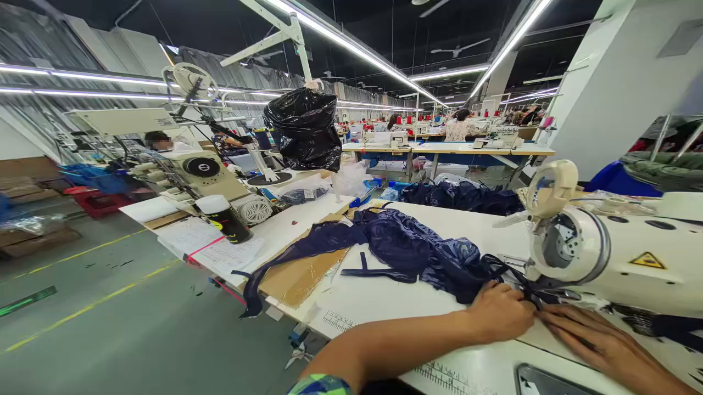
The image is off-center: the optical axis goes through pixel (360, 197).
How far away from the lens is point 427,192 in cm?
80.2

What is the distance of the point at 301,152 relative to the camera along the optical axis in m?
0.494

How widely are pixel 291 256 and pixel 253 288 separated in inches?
4.39

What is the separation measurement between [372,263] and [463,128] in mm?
3306

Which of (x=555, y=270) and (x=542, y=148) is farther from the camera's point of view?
(x=542, y=148)

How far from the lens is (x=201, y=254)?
1.710ft

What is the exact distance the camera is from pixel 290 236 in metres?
0.536

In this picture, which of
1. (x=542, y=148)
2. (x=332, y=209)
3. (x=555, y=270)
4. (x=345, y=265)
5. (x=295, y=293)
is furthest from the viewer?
(x=542, y=148)

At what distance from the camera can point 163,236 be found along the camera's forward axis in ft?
2.028

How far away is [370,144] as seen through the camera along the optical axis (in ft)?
7.464

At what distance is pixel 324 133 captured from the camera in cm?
47.5

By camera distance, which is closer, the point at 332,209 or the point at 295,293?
the point at 295,293

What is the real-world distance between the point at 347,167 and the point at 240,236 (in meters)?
0.578

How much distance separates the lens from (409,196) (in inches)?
33.84

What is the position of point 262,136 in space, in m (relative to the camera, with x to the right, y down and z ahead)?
(-0.433, -0.360, 0.770)

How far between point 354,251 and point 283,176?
33.7 centimetres

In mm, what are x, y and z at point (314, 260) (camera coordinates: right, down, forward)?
(-114, 208, 437)

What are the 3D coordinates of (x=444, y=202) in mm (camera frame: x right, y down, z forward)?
(359, 26, 745)

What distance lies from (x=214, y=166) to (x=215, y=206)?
0.152m

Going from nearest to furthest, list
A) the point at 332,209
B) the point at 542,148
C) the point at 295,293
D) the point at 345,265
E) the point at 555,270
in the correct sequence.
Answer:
the point at 555,270 < the point at 295,293 < the point at 345,265 < the point at 332,209 < the point at 542,148

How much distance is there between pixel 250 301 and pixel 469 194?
84.9cm

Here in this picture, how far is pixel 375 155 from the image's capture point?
7.603 feet

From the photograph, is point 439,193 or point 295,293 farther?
point 439,193
